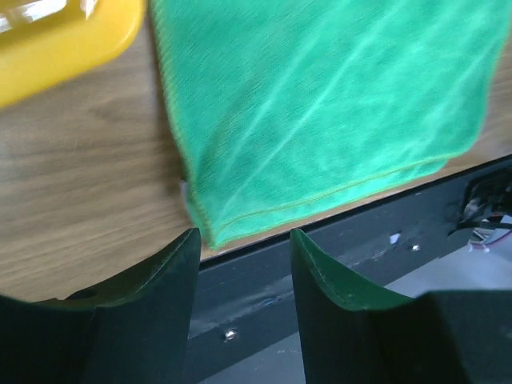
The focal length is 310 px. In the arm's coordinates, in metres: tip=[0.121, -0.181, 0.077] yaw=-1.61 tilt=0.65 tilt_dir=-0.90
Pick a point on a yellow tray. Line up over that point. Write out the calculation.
Yellow tray: pixel (54, 40)
Where the gripper would land: (206, 194)
Offset right in the picture ≈ -0.057 m
Offset up in the picture ≈ 0.084 m
Picture right, in the arm's axes = (cos(yaw), sin(yaw)) = (cos(-1.61), sin(-1.61)) = (-0.039, -0.999)
Picture up, in the arm's axes = (-sin(yaw), cos(yaw)) = (0.999, -0.039)
Move = offset right × picture right + offset up × picture up = -0.057 × (-0.039, -0.999) + 0.084 × (0.999, -0.039) = (0.086, 0.054) m
New position = tip + move = (0.121, -0.181) + (0.086, 0.054) = (0.207, -0.127) m
Length of the move = √(0.086² + 0.054²) = 0.102 m
Lined up already (within 0.02 m)? 0.102 ≥ 0.02, so no
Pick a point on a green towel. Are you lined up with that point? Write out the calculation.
Green towel: pixel (310, 106)
Where the gripper would land: (206, 194)
Offset right in the picture ≈ 0.076 m
Offset up in the picture ≈ 0.044 m
Picture right, in the arm's axes = (cos(yaw), sin(yaw)) = (cos(-1.61), sin(-1.61)) = (-0.039, -0.999)
Picture up, in the arm's axes = (-sin(yaw), cos(yaw)) = (0.999, -0.039)
Move = offset right × picture right + offset up × picture up = 0.076 × (-0.039, -0.999) + 0.044 × (0.999, -0.039) = (0.041, -0.078) m
New position = tip + move = (0.121, -0.181) + (0.041, -0.078) = (0.162, -0.259) m
Length of the move = √(0.041² + (-0.078)²) = 0.088 m
Lined up (within 0.02 m)? 0.088 ≥ 0.02, so no
